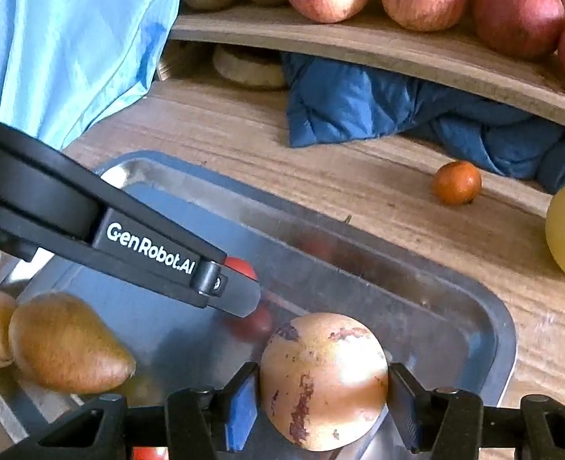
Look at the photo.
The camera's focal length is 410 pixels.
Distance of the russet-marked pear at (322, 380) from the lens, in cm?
11.7 cm
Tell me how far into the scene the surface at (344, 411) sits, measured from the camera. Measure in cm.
11.6 cm
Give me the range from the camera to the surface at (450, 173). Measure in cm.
23.2 cm
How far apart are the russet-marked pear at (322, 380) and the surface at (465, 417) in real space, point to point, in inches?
2.0 in
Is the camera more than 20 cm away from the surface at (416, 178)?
yes
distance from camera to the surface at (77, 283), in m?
0.250 m
